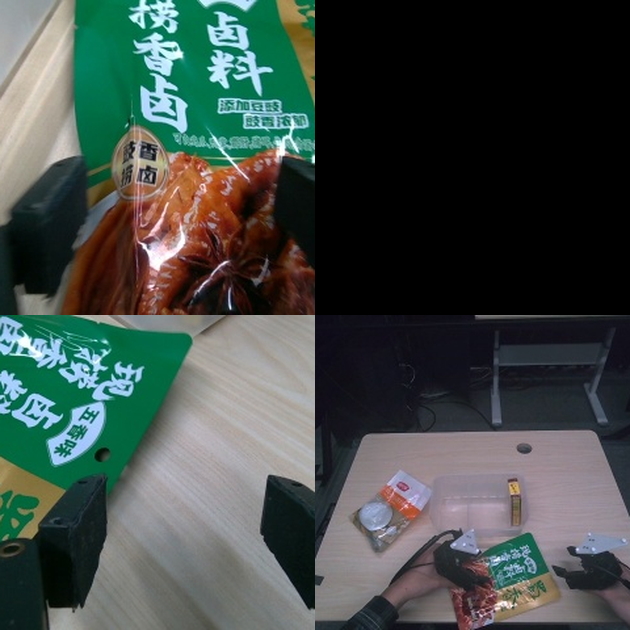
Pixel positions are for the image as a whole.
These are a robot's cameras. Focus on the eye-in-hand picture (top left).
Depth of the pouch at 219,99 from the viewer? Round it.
12 cm or so.
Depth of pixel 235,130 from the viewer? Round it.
11 cm or so.
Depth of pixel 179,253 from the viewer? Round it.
9 cm or so.
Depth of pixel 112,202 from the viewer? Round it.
9 cm or so.
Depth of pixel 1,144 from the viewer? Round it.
11 cm or so.
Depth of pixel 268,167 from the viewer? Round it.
11 cm or so.
